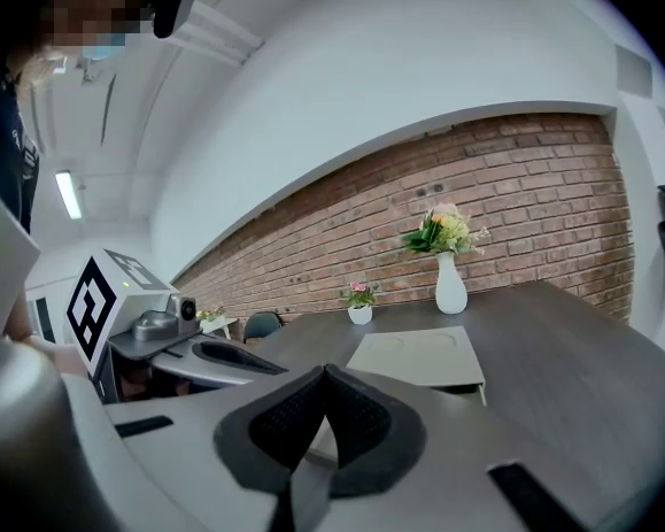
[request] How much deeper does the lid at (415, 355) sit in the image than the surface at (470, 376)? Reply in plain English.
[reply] Seen from the camera, the lid at (415, 355) lies further off than the surface at (470, 376) by about 10.1 centimetres.
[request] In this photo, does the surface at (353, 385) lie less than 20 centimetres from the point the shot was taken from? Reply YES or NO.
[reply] YES
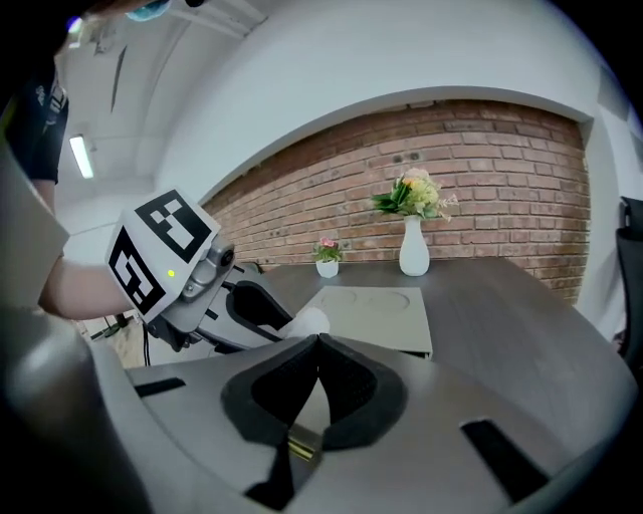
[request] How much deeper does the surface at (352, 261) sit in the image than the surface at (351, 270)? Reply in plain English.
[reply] Seen from the camera, the surface at (352, 261) lies further off than the surface at (351, 270) by about 10.7 centimetres.
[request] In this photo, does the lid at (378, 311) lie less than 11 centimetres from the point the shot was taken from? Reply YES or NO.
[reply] NO
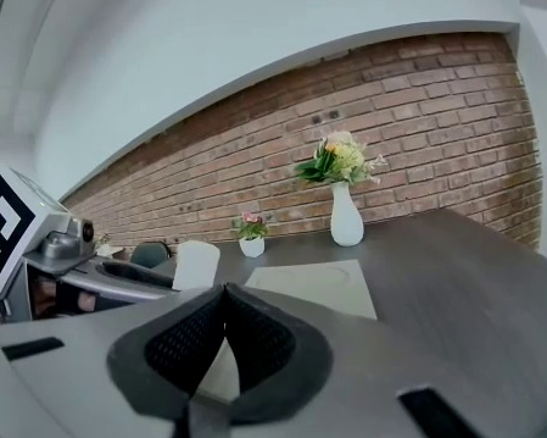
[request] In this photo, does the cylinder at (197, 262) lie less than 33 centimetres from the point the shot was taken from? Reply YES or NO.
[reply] YES
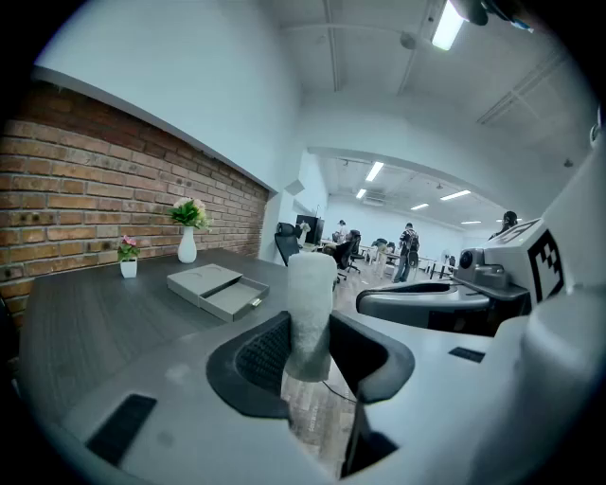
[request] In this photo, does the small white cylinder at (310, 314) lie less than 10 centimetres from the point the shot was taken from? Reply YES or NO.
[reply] YES
